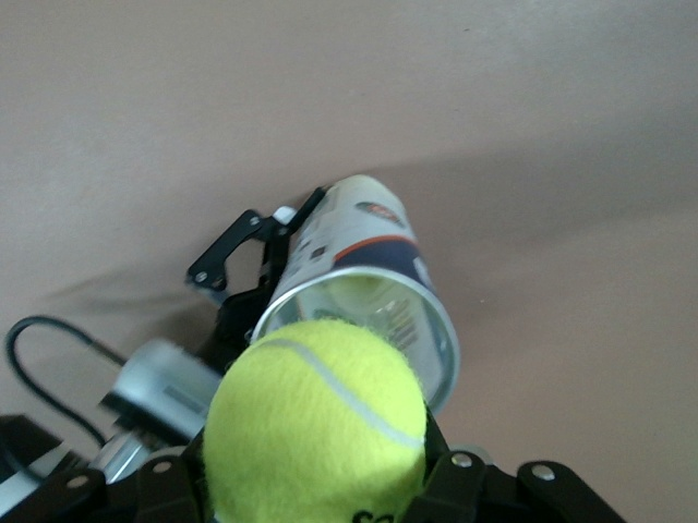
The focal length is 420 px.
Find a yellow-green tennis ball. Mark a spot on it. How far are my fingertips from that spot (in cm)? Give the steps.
Where the fingertips would meet: at (323, 416), depth ≈ 16.4 cm
Yellow-green tennis ball: at (316, 424), depth ≈ 10.6 cm
Forward = object depth − fingertip depth = 10.6 − 16.4 = -5.8 cm
Right of the fingertips ≈ 0.2 cm
Down from the fingertips ≈ -1.9 cm
Total distance = √(forward² + right² + down²) = √((-5.8)² + 0.2² + (-1.9)²) = 6.1 cm
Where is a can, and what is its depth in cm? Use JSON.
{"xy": [357, 271], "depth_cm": 15.6}
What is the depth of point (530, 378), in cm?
39.4
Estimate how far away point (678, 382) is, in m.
0.392
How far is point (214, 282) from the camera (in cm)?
24.9
